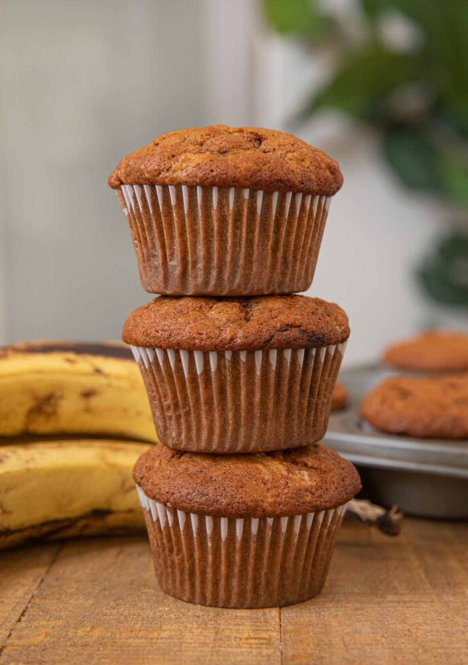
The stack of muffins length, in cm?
roughly 15.1 cm
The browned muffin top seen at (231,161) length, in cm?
roughly 6.6 cm
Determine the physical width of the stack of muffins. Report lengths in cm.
roughly 6.3 cm
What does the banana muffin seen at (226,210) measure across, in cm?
roughly 6.3 cm
